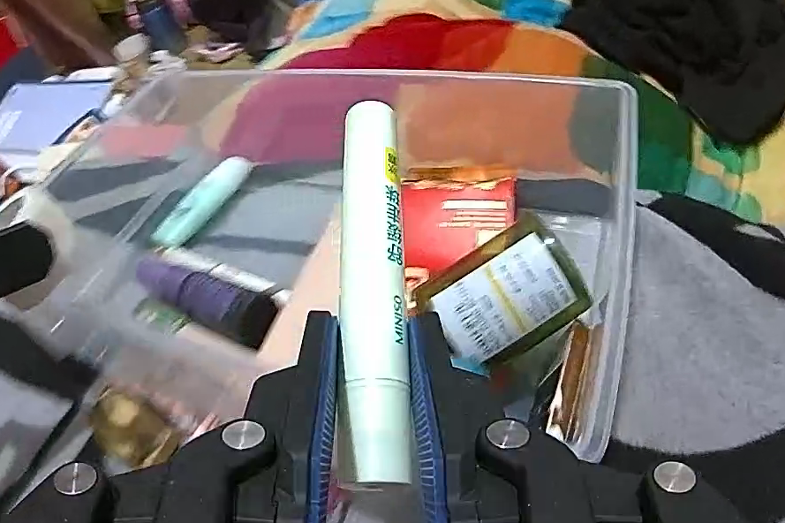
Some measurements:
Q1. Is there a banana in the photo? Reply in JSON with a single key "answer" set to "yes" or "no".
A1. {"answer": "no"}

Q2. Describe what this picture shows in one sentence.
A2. A black gripper holds a pale green tube upright over a clear plastic box of assorted small items, with colourful and grey fabrics around it.

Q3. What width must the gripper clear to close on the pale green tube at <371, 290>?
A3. 0.015 meters.

